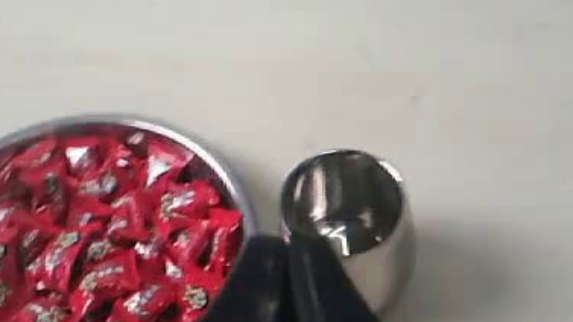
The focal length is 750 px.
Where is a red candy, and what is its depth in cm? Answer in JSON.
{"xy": [58, 272], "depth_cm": 43.0}
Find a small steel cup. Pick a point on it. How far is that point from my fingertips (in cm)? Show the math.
Where the fingertips would meet: pixel (287, 288), depth: about 12.0 cm
Small steel cup: pixel (342, 196), depth: about 41.6 cm
Forward = object depth - fingertip depth = 41.6 - 12.0 = 29.6 cm
Right of the fingertips: about 2.9 cm
Down from the fingertips: about 2.8 cm
Straight-line distance = sqrt(forward^2 + right^2 + down^2) = sqrt(29.6^2 + 2.9^2 + 2.8^2) = 29.9 cm
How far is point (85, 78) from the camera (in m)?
0.580
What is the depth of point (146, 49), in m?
0.593
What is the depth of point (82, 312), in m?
0.412
